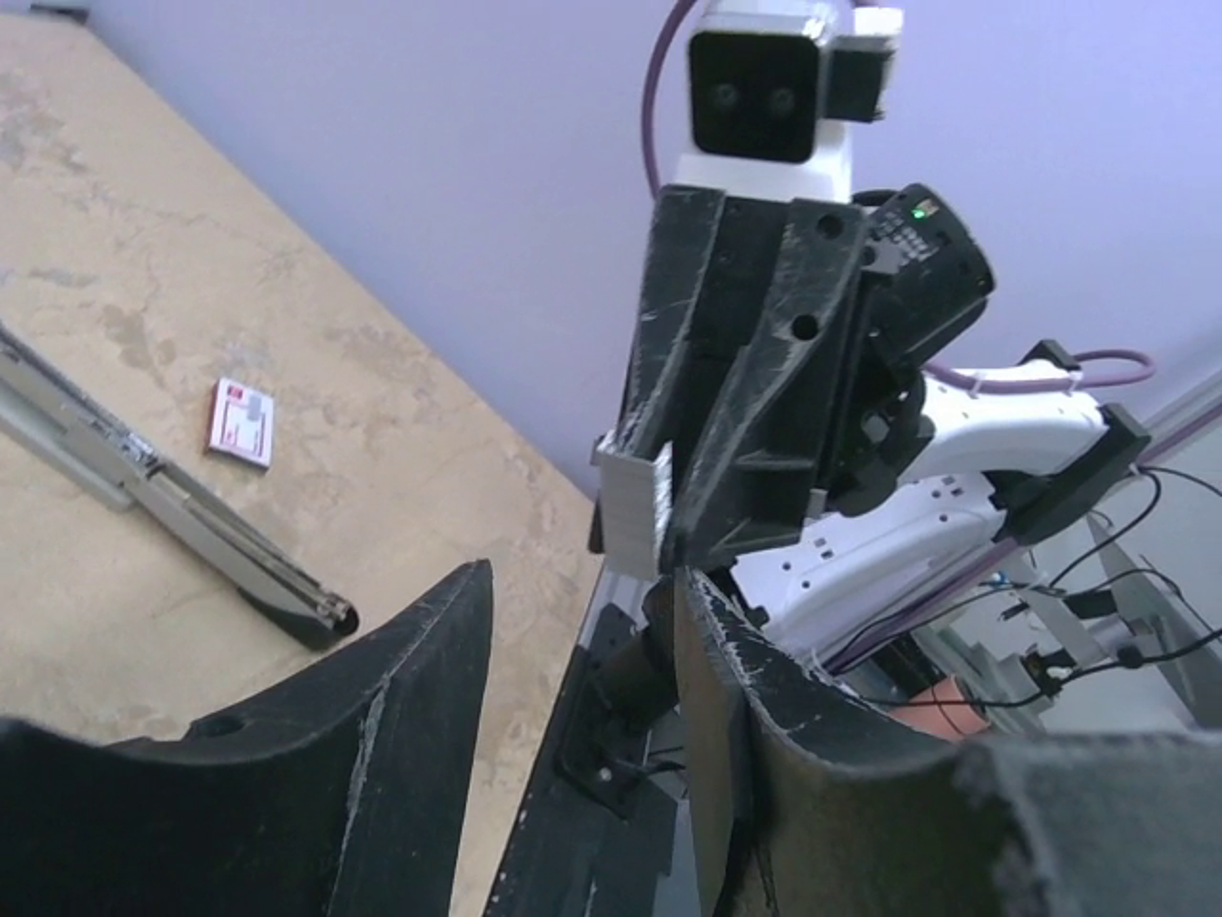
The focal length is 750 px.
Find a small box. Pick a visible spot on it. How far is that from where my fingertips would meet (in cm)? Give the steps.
Where the fingertips would meet: pixel (582, 587), depth ~ 14.8 cm
Small box: pixel (243, 411), depth ~ 50.4 cm
Ahead = object depth - fingertip depth = 50.4 - 14.8 = 35.6 cm
Right of the fingertips ~ -25.1 cm
Down from the fingertips ~ -6.0 cm
Distance = sqrt(ahead**2 + right**2 + down**2) = sqrt(35.6**2 + (-25.1)**2 + (-6.0)**2) = 44.0 cm
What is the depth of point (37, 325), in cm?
44.1
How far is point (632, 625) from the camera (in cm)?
68.2
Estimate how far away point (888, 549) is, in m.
0.518
